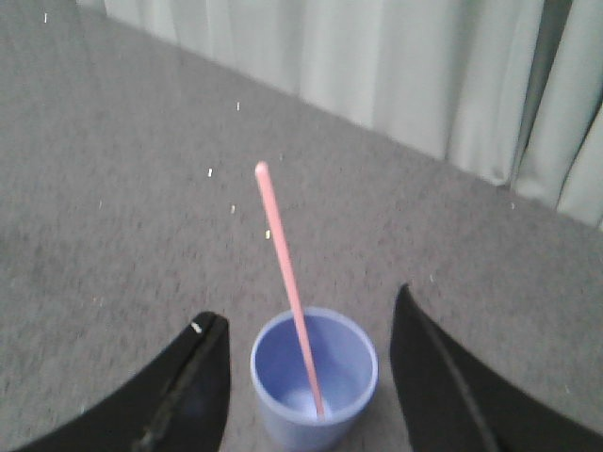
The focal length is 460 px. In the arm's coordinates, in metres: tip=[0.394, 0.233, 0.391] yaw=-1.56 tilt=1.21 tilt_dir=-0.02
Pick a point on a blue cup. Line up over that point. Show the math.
Blue cup: at (344, 353)
Going straight down, the gripper lands: below the image
Error right in the image ~ 0.036 m
Error up in the image ~ 0.110 m
Image right, in the arm's axes = (cos(yaw), sin(yaw)) = (cos(-1.56), sin(-1.56)) = (0.011, -1.000)
Image up, in the arm's axes = (-sin(yaw), cos(yaw)) = (1.000, 0.011)
Move = error right * image right + error up * image up = 0.036 * (0.011, -1.000) + 0.110 * (1.000, 0.011) = (0.110, -0.035) m
Target = tip + move = (0.394, 0.233) + (0.110, -0.035) = (0.504, 0.198) m
Length of the move = sqrt(0.110**2 + (-0.035)**2) = 0.115 m
Lined up already (within 0.02 m)? 0.115 >= 0.02, so no
